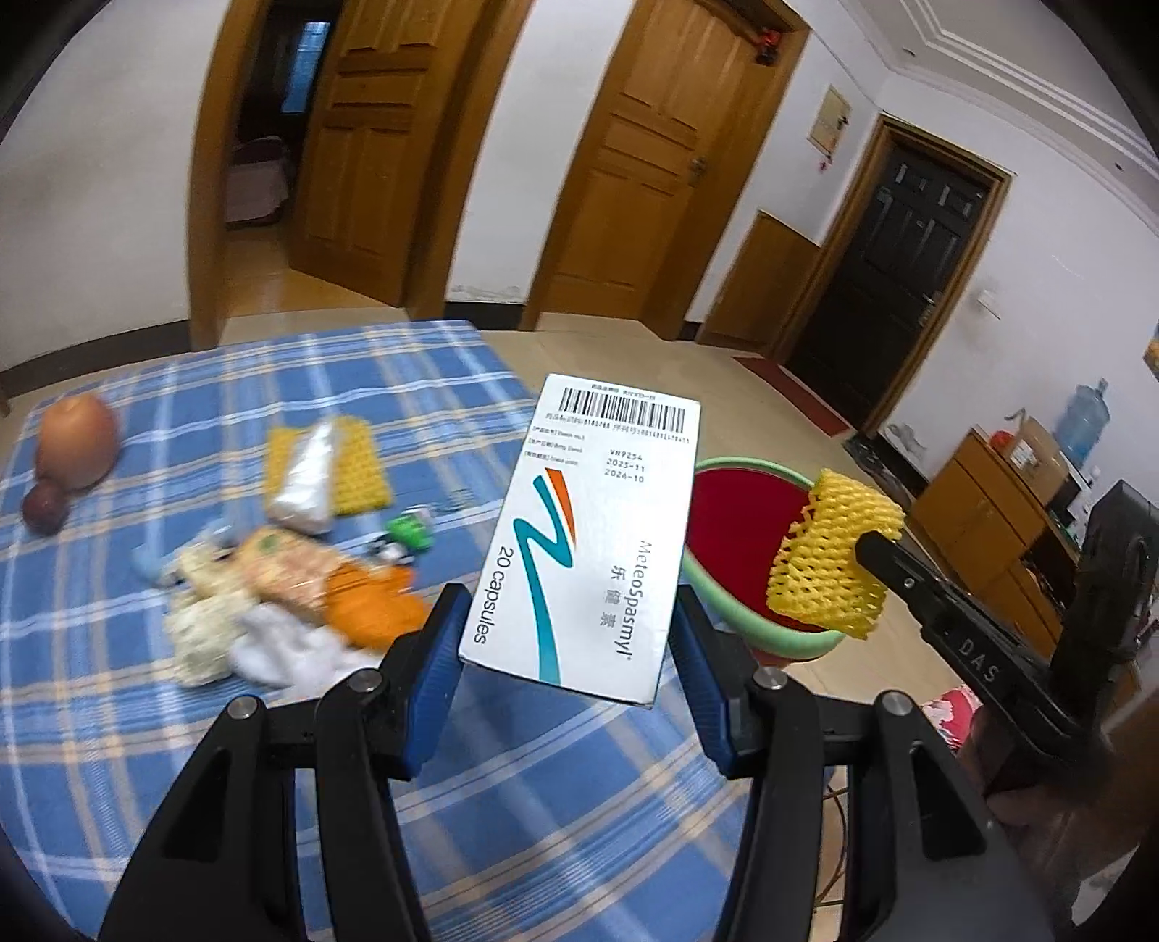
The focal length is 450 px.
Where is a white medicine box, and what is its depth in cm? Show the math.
Location: (600, 536)
Opposite edges: (500, 515), (681, 557)
Apparent span = sqrt((681 - 500)^2 + (557 - 515)^2) = 186 px
Actual span ≈ 4.8 cm
Depth = focal length * actual span / apparent span = 450 * 4.8 / 186 = 11.6 cm
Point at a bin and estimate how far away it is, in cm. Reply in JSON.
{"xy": [731, 522], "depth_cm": 53.7}
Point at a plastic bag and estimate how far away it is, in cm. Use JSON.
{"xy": [322, 468], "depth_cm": 23.4}
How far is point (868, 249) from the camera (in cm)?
214.7
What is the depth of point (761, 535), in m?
0.53
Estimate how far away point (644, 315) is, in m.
2.39
